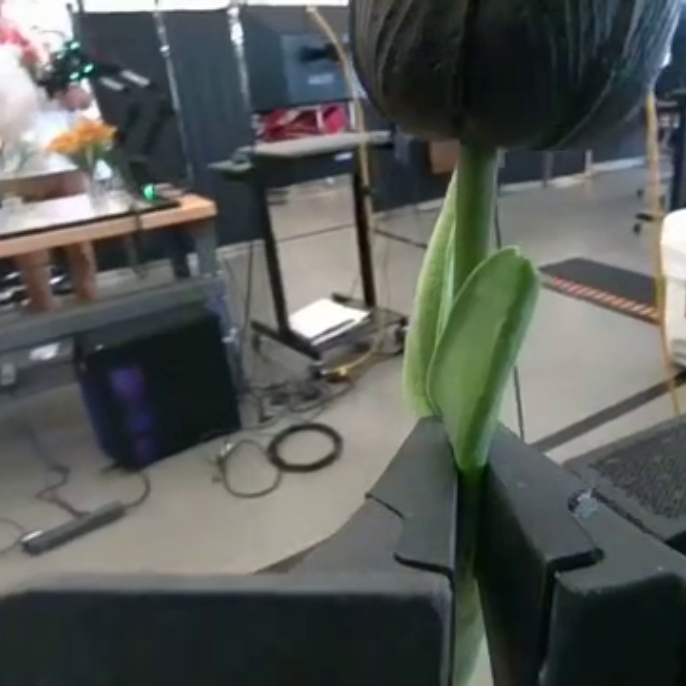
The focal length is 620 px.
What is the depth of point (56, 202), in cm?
236.6
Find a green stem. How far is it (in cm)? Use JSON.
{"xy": [481, 155], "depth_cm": 9.4}
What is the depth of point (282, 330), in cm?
287.0
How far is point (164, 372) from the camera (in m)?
2.140
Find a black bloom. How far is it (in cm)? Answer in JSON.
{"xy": [498, 73], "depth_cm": 8.4}
